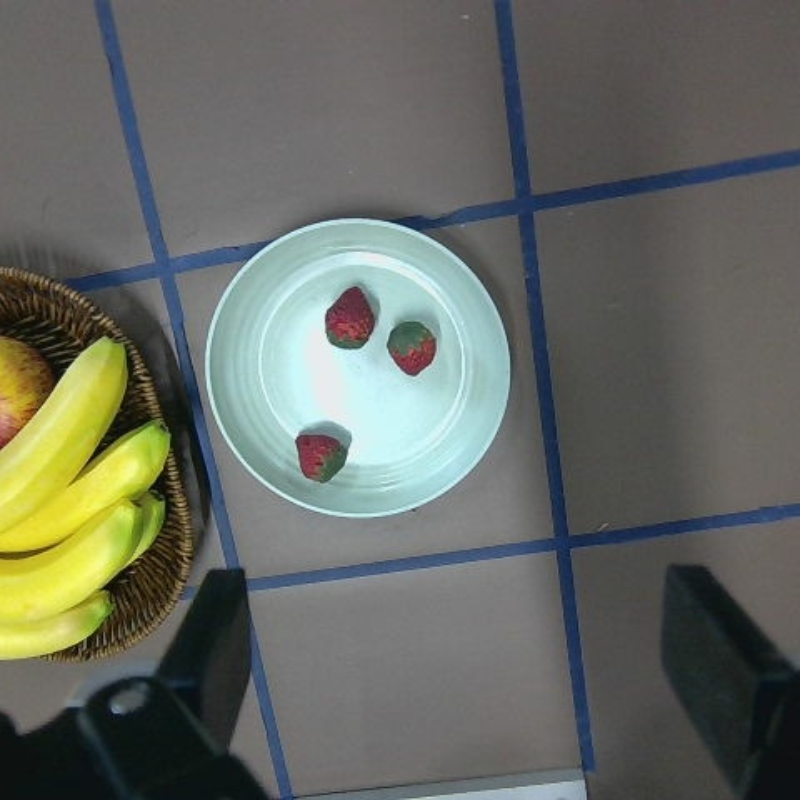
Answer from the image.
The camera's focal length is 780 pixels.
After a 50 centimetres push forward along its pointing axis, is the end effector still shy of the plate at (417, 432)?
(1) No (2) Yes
1
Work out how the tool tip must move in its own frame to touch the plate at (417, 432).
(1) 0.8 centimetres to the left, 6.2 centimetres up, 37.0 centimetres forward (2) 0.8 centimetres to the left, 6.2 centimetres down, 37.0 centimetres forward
2
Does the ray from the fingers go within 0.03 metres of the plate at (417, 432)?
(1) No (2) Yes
1
